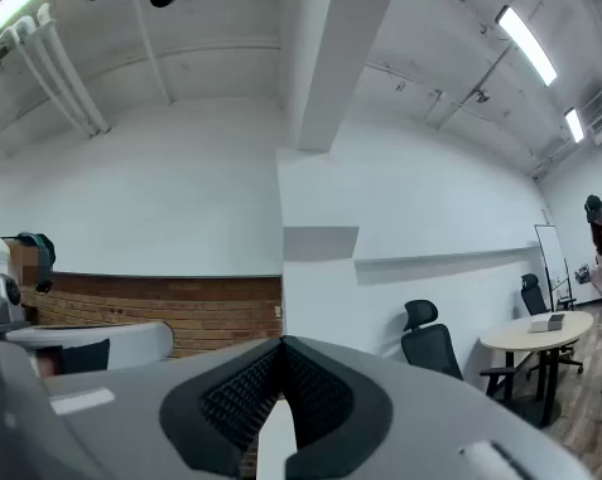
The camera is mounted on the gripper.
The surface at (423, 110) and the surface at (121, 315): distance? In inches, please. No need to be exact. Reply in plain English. Straight-line distance, the surface at (423, 110) to the surface at (121, 315): 132 inches.
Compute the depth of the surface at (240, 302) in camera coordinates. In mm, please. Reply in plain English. The surface at (240, 302) lies at roughly 1074 millimetres from the camera.
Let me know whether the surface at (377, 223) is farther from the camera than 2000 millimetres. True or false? false
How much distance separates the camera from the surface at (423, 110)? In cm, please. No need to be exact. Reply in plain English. The range from the camera to the surface at (423, 110) is 177 centimetres.
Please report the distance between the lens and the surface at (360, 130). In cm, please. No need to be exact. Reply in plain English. The distance from the camera to the surface at (360, 130) is 159 centimetres.
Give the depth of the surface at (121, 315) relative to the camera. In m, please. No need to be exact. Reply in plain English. The camera sees the surface at (121, 315) at a depth of 0.87 metres.
